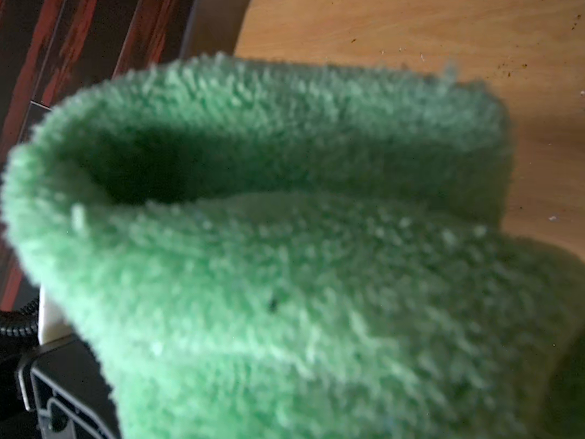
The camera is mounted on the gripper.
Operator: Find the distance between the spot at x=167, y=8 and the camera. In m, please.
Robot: 0.697
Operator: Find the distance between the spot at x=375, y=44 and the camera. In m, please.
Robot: 0.445
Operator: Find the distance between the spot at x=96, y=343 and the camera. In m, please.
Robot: 0.049
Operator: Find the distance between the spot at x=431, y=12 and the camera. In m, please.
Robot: 0.404
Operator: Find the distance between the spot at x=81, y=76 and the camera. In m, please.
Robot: 0.625
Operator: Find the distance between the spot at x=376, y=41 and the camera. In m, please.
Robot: 0.444
